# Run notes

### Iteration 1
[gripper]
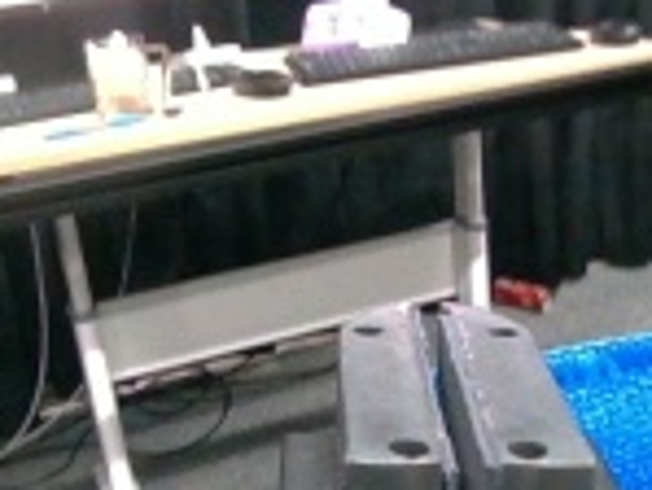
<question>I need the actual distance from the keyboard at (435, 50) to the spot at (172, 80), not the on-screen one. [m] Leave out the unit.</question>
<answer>0.4</answer>

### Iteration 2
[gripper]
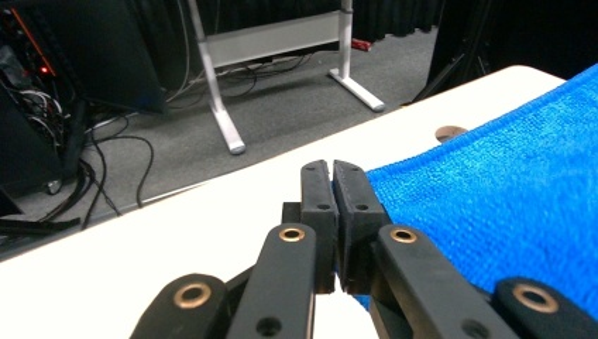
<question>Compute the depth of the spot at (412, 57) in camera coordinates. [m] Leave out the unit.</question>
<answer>2.0</answer>
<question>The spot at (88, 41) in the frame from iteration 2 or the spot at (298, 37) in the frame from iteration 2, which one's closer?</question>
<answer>spot at (88, 41) in the frame from iteration 2</answer>
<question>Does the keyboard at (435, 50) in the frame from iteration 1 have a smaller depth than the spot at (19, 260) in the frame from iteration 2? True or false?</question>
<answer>false</answer>
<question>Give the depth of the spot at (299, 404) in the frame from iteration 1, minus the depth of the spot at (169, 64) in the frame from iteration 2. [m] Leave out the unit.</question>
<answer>0.3</answer>
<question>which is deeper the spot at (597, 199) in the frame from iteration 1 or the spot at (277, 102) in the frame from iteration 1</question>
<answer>spot at (597, 199) in the frame from iteration 1</answer>
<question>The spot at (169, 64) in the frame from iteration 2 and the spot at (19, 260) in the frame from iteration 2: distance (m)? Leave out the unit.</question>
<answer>1.6</answer>
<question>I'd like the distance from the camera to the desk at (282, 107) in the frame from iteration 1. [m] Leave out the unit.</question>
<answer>1.2</answer>
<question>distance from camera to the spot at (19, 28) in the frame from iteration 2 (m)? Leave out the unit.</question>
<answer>1.3</answer>
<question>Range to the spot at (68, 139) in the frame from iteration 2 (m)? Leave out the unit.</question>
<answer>1.3</answer>
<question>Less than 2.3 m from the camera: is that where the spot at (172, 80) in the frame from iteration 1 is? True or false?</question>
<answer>true</answer>
